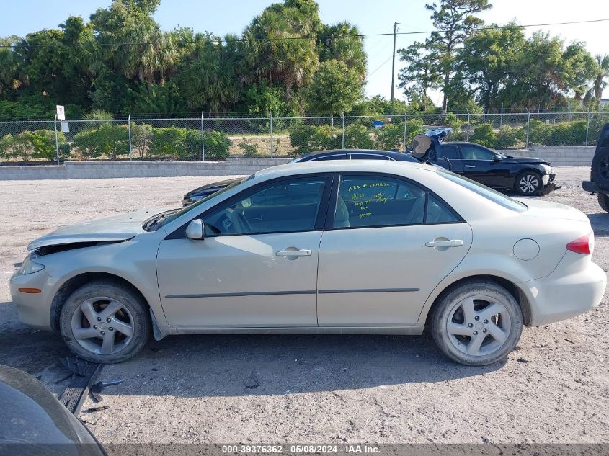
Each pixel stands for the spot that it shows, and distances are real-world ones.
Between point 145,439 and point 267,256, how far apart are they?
4.90ft

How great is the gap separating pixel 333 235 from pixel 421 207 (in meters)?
0.75

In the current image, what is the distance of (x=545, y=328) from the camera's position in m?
4.78

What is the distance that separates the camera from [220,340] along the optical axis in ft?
15.2

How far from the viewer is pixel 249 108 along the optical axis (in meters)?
33.2

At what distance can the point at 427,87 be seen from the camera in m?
46.2

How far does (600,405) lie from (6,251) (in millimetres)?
8118

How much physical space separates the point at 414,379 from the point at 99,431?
2222 millimetres

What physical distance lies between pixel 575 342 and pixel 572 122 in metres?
22.6

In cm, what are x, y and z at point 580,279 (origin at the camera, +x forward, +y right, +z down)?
(398, 215, 40)

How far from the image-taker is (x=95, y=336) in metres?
4.14

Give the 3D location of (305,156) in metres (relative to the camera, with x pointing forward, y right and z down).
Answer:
(10.49, 0.01, -1.46)

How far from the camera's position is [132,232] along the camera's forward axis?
4.27 metres

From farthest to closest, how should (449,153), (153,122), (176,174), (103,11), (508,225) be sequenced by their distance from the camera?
(103,11), (153,122), (176,174), (449,153), (508,225)

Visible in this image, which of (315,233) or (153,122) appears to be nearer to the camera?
(315,233)

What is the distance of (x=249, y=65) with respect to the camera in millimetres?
33500

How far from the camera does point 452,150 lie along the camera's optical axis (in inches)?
530

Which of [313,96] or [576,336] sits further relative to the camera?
[313,96]

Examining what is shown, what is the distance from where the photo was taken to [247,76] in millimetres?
33844

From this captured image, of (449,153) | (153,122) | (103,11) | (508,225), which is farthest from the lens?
(103,11)

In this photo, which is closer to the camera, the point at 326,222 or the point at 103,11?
the point at 326,222

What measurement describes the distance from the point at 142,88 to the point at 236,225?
3493 cm

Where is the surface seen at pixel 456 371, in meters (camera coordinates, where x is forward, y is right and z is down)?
(3.97, 1.18, 1.11)
